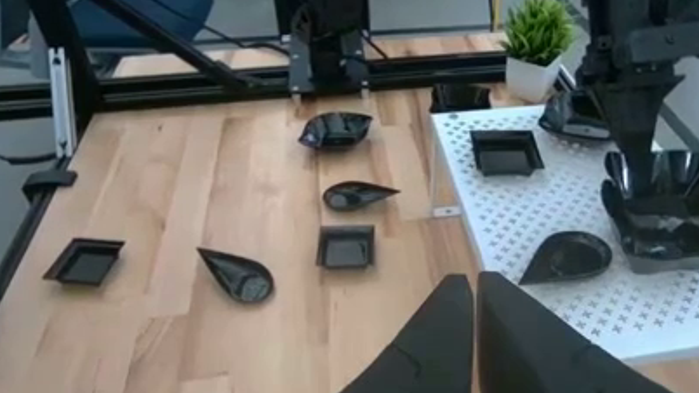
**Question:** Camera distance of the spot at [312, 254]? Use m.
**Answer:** 0.644 meters

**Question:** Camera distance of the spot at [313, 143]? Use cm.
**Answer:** 77.6 centimeters

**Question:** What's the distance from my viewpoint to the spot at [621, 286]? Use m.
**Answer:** 0.402 meters

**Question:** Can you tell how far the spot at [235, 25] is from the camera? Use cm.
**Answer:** 279.0 centimeters

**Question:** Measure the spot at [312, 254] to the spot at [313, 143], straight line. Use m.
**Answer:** 0.191 meters

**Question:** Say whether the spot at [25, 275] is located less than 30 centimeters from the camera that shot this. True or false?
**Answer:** False

